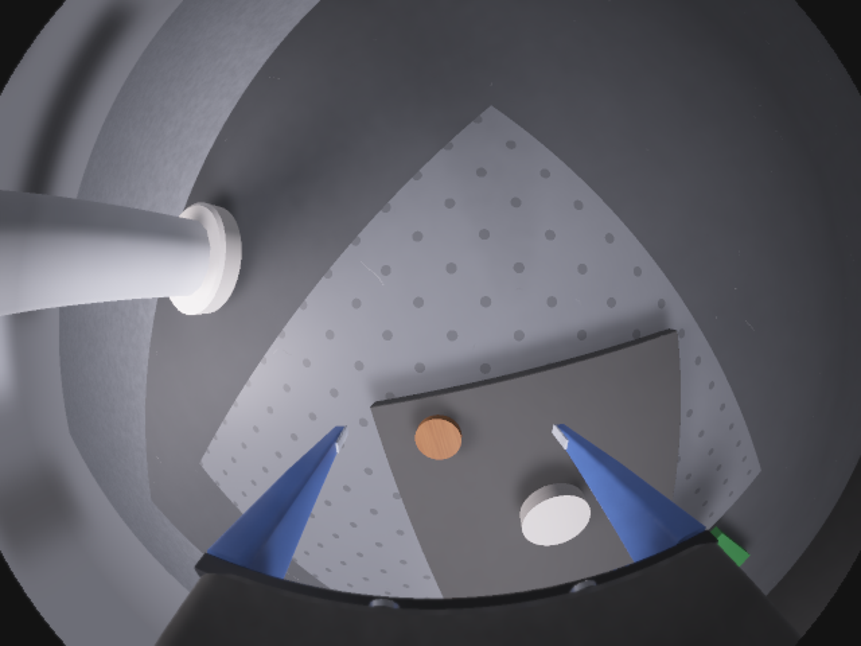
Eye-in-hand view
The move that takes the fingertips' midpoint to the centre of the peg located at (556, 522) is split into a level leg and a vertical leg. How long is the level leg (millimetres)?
Approximately 107 mm

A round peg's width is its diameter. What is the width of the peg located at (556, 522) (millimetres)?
Approximately 46 mm

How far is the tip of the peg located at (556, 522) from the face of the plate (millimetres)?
Approximately 14 mm

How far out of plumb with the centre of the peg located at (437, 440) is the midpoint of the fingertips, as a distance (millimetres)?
Approximately 27 mm

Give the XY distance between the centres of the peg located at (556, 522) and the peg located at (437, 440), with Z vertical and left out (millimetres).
Approximately 98 mm

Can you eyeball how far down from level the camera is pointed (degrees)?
Approximately 80°

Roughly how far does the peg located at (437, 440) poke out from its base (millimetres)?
Approximately 6 mm

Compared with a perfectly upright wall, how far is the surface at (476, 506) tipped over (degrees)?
Approximately 90°

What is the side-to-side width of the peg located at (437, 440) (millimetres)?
Approximately 27 mm

